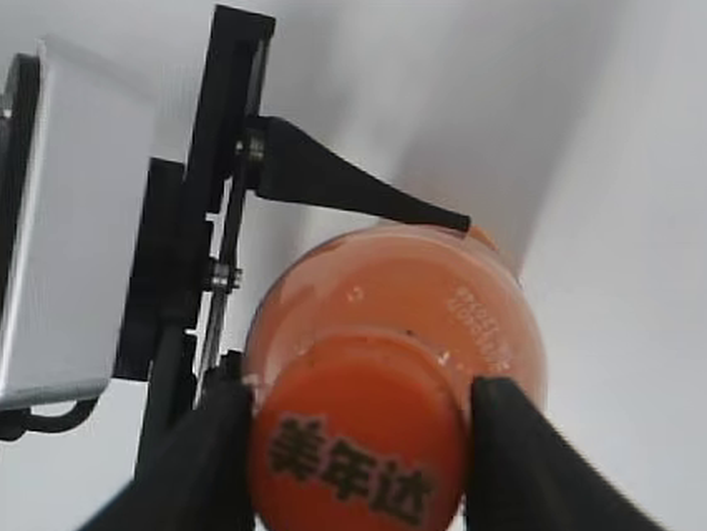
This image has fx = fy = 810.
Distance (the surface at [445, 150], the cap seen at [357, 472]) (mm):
242
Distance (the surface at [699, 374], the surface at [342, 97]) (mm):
181
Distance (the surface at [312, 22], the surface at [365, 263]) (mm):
208
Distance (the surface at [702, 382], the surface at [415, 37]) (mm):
179
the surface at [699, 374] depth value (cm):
32
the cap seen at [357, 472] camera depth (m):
0.10
